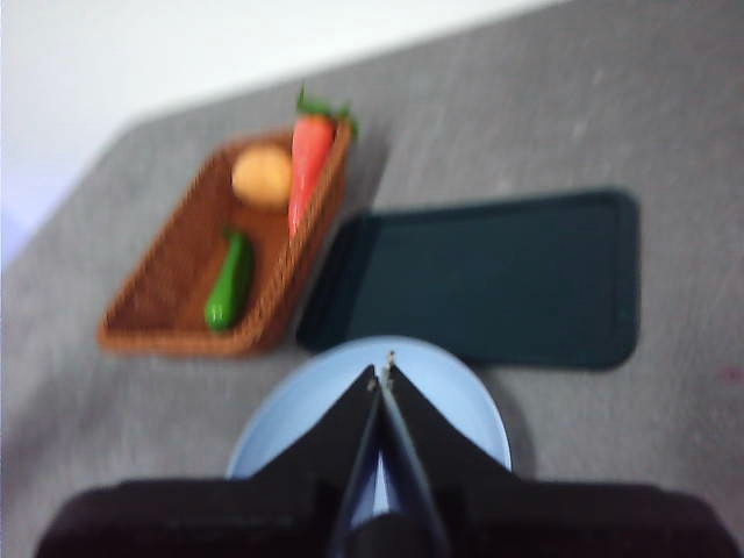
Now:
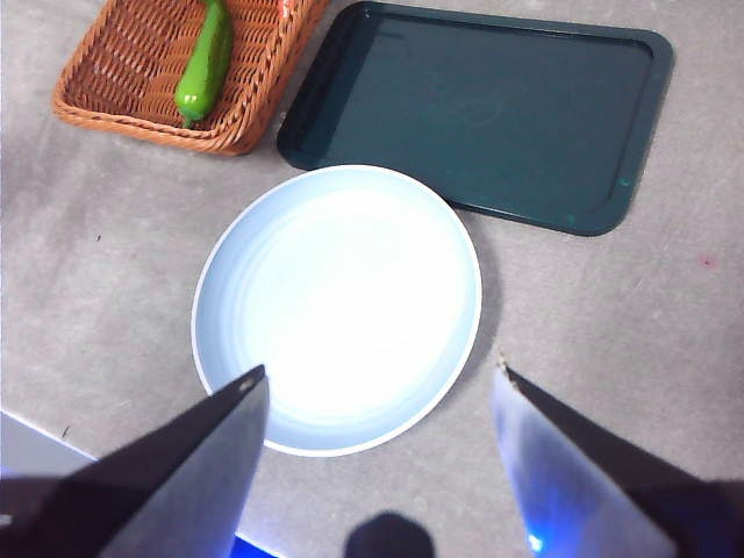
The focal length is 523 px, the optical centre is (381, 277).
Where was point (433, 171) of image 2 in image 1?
[442, 336]
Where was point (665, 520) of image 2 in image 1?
on the gripper
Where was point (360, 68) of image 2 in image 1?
[365, 262]
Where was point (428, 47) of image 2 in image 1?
[420, 235]
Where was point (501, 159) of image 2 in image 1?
[503, 315]
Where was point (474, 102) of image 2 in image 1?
[469, 271]
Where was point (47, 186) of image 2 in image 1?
[88, 414]
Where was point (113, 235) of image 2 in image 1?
[146, 449]
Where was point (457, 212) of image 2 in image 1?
[472, 369]
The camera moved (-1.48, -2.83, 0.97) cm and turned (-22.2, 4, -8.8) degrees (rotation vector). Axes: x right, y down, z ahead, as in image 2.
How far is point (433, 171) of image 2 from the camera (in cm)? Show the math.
In image 1: (442, 336)
Lens distortion: small
Without the rotation = (442, 336) rotated by (22.2, -4, 8.8) degrees = (412, 137)
Parallax in y = 137 - 171 = -34 px
Pixels from centre = 137 - 277 = -140 px
Depth = (focal length · move down - pixels from centre · move ahead) / parallax = (523 · (-2.83) - (-140) · 0.97) / (-34) = (-1480.09 - (-135.8)) / (-34) = -1344.29 / (-34) = 39.5 cm
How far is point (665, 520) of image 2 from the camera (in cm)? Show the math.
In image 1: it moves with the camera, so can't triangulate
Depth by eye ≈ 6.7 cm
